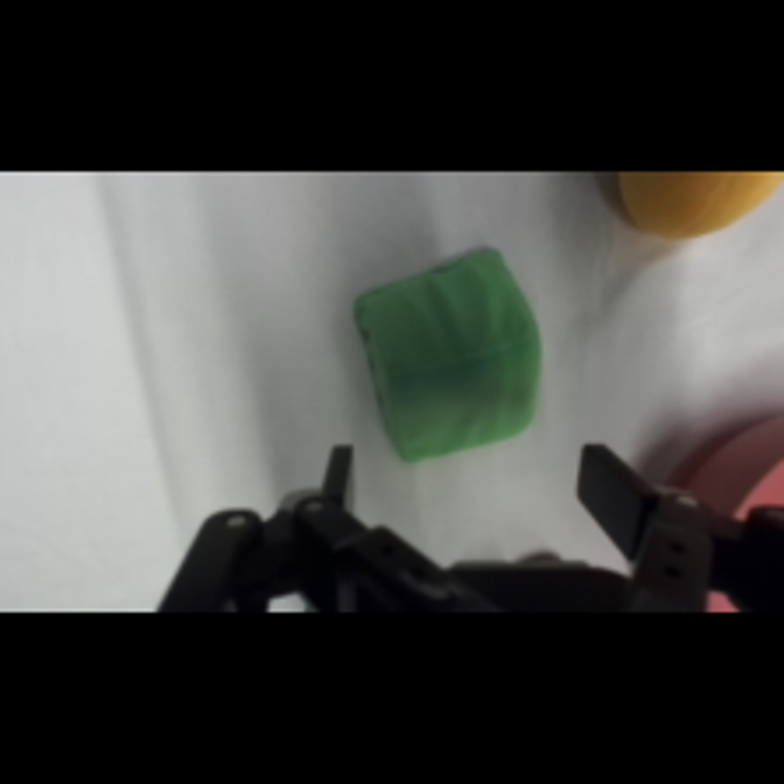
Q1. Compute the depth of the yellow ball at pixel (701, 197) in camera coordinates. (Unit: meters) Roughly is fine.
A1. 0.18 meters

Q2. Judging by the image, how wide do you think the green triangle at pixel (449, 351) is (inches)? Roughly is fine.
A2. 3 inches

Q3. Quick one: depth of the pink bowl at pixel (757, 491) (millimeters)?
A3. 187 millimeters

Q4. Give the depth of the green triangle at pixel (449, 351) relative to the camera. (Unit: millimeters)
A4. 197 millimeters

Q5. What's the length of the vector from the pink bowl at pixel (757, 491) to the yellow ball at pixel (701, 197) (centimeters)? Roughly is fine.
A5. 13 centimeters

